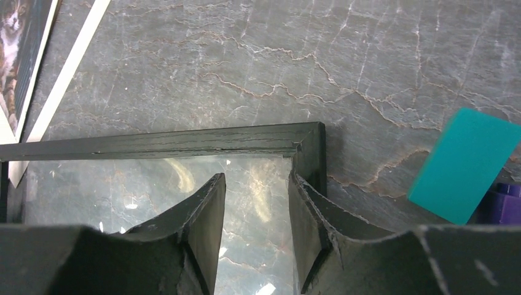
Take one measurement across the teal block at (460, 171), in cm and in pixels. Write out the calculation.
Real size ≈ 4.9 cm
Edges: (436, 213), (492, 117)
Apparent size = sqrt((492 - 436)^2 + (213 - 117)^2) = 111 px
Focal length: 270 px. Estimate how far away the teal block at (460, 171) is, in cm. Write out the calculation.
Depth = focal length * real size / apparent size = 270 * 4.9 / 111 = 11.9 cm
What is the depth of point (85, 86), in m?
0.309
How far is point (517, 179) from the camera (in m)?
0.129
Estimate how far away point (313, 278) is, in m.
0.076
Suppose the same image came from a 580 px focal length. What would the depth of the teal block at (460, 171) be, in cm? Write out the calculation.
Depth = focal length * real size / apparent size = 580 * 4.9 / 111 = 25.6 cm
